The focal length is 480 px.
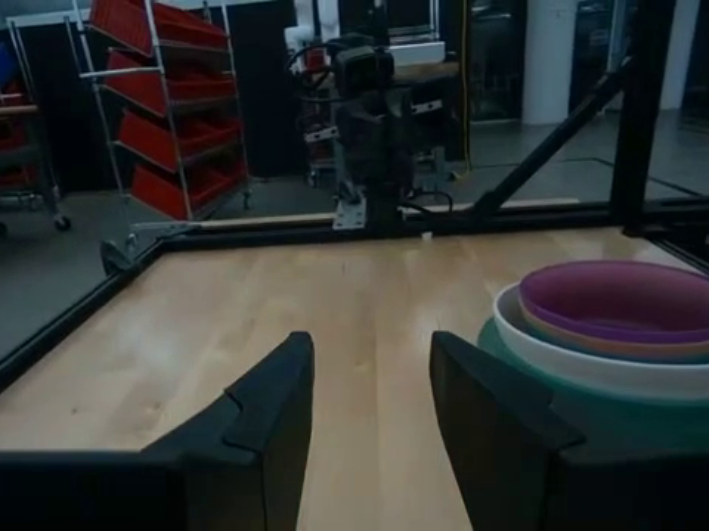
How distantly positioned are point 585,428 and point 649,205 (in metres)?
0.837

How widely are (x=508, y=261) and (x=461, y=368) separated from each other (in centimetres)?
57.2

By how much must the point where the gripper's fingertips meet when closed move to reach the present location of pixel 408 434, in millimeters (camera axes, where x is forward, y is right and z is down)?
(234, 33, 101)

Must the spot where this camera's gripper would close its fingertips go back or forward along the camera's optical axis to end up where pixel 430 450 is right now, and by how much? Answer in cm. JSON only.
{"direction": "forward", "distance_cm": 21.7}

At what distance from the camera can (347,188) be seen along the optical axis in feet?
2.675

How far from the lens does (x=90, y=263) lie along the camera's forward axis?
3.027 m

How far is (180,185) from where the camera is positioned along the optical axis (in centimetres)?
286.3

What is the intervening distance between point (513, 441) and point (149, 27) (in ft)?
10.078

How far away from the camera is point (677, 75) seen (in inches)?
194.31

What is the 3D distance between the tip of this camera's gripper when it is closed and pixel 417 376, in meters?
0.310

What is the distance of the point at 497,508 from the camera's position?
0.076 metres

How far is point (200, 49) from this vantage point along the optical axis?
120.14 inches

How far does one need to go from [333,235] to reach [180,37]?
2705 mm

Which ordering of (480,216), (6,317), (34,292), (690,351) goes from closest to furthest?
(690,351) < (480,216) < (6,317) < (34,292)

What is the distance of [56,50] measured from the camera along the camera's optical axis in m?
4.183

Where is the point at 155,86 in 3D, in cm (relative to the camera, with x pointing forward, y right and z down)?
(269.0, -114.0, -102.9)

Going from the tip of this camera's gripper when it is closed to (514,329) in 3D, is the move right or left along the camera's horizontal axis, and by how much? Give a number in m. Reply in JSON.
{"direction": "right", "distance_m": 0.084}

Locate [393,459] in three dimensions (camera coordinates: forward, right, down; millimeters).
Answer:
(321, 26, 131)

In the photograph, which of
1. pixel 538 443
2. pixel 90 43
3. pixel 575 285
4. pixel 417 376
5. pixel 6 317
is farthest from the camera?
pixel 90 43

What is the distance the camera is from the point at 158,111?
107.97 inches

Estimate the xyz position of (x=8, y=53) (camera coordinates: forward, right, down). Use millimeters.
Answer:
(4247, -3196, -1957)

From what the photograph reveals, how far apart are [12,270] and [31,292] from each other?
54.1cm

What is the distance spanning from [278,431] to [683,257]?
2.234 feet

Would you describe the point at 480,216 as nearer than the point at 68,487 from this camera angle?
No

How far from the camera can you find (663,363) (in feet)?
0.803

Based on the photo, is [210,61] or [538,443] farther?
[210,61]

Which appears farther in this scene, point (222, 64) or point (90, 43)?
point (222, 64)
